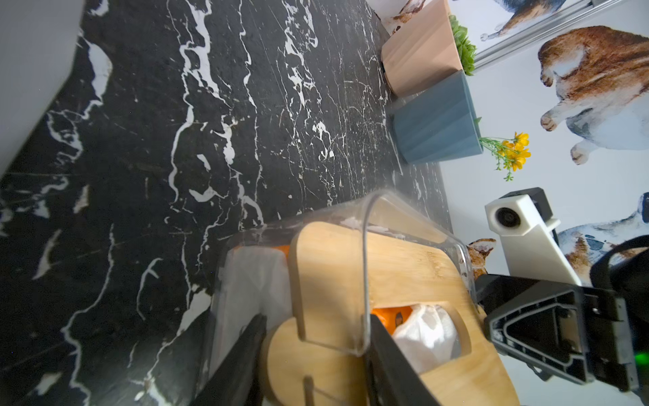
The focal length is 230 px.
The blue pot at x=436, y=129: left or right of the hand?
Right.
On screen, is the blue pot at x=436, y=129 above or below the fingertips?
Above.
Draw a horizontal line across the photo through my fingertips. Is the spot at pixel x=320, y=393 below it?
Yes.
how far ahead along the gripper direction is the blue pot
Roughly 31 cm.
